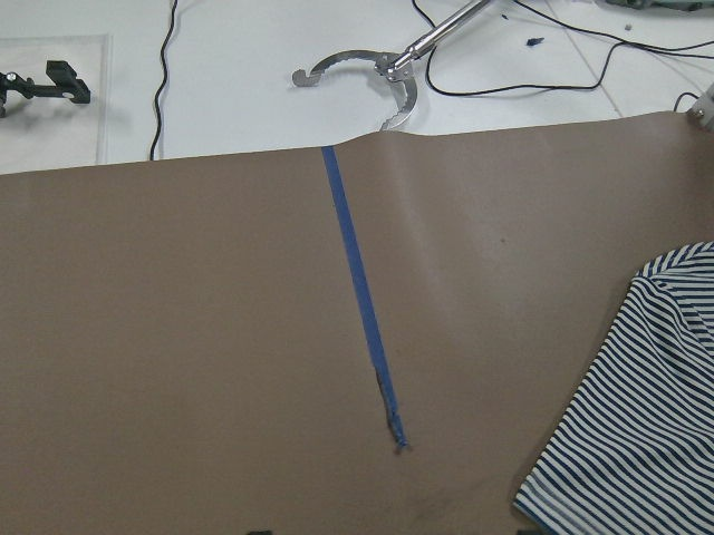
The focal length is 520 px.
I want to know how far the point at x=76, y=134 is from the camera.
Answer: 552 mm
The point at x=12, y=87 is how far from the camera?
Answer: 538 mm
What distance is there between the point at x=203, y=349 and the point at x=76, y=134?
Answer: 349 mm
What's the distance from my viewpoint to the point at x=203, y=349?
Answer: 343 mm
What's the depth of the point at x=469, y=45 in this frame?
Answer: 704 mm
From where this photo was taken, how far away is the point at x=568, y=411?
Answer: 345 mm
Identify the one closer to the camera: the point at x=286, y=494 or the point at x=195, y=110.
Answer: The point at x=286, y=494
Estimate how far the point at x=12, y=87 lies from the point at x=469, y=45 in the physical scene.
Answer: 549 mm
